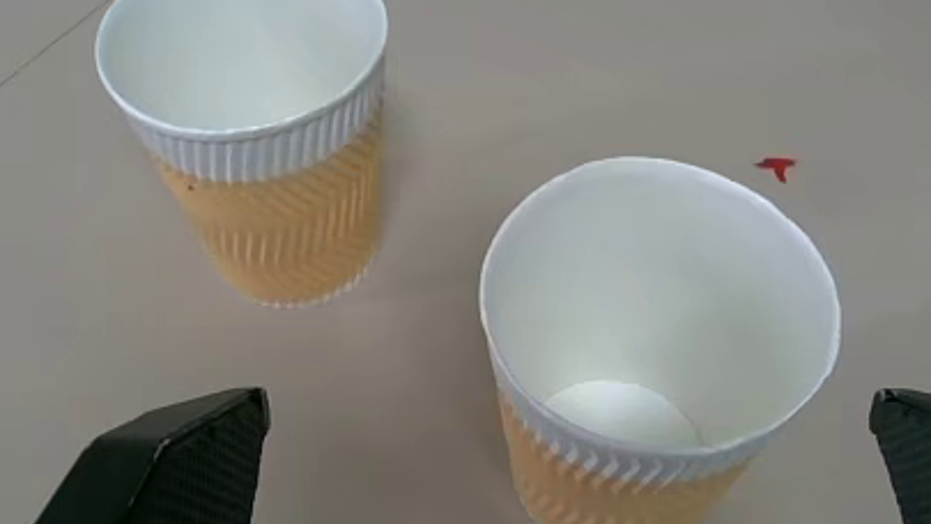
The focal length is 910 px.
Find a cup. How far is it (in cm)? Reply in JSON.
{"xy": [240, 58], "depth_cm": 26.2}
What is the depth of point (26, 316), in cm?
29.2
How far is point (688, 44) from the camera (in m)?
0.346
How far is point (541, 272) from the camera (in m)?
0.213
